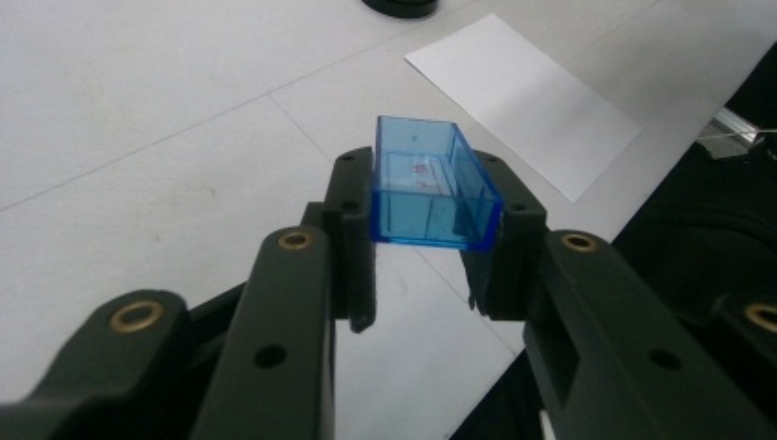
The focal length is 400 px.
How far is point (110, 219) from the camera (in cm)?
18.1
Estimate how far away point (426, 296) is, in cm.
19.4
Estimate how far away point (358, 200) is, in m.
0.09
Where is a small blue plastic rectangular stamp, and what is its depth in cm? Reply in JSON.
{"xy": [429, 220], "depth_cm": 8.8}
